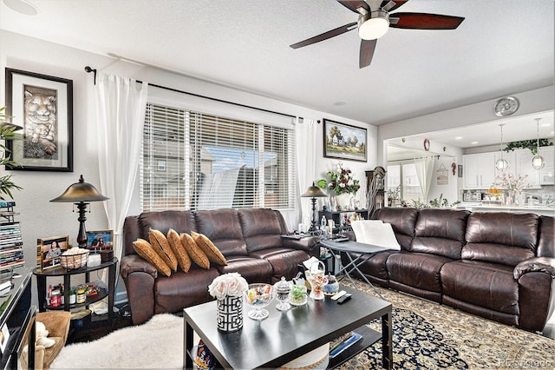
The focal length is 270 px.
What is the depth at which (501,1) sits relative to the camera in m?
1.99

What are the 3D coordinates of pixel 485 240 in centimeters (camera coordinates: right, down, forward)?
(251, 67, 323)

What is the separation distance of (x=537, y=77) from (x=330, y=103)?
8.48 feet

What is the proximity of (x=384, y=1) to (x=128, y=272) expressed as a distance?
281cm

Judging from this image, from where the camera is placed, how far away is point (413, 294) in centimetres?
320

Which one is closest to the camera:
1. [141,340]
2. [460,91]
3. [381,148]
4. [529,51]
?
[141,340]

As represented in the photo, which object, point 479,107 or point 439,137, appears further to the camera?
point 439,137

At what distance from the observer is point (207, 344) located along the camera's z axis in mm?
1446

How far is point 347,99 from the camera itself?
4.17m

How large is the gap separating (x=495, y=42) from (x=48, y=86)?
4307 millimetres

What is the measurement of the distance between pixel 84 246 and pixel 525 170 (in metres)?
9.26

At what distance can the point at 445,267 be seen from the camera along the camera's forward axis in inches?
117

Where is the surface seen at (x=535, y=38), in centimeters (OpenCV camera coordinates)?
(239, -135, 247)

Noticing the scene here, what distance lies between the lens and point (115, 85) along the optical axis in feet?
9.45

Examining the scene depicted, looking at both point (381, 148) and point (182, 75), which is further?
point (381, 148)

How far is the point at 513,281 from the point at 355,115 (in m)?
3.41

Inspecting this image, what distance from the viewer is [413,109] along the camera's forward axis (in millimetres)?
4605

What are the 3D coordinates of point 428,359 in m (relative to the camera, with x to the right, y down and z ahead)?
(1.13, 1.30, 1.99)

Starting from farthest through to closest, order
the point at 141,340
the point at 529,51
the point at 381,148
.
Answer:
1. the point at 381,148
2. the point at 529,51
3. the point at 141,340

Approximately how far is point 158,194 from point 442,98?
4.30 metres

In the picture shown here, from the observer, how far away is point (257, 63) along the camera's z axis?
3.05m

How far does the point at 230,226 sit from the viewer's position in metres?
3.40

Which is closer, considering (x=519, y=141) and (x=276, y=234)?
(x=276, y=234)
